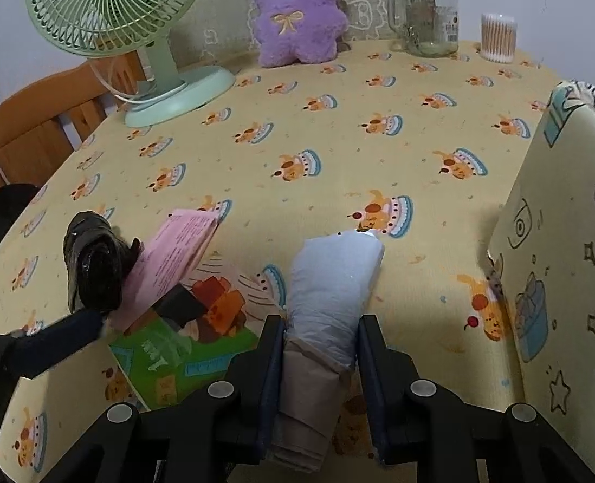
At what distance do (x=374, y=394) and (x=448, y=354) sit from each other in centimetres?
6.2

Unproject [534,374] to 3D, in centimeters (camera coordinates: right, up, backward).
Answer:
(8.1, -4.6, -8.7)

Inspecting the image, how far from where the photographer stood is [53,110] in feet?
1.972

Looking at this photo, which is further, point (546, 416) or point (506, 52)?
point (506, 52)

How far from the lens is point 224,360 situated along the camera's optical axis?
120 mm

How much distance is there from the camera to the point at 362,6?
1.484 ft

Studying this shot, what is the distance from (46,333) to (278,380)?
0.109 m

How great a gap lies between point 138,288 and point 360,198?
14.3cm

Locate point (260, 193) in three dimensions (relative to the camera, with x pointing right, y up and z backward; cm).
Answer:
(-2.5, 3.3, -22.8)

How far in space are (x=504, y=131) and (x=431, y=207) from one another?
12.9 cm

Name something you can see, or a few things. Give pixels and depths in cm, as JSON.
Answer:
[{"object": "tissue pack", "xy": [192, 345], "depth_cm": 12.6}]

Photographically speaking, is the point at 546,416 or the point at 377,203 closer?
the point at 546,416

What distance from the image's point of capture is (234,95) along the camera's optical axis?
39.1 centimetres

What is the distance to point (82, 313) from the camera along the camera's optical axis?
137mm

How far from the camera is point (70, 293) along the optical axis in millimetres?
150

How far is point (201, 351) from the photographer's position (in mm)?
124

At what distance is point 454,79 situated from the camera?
1.065 feet

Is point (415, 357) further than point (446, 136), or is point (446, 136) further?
point (446, 136)
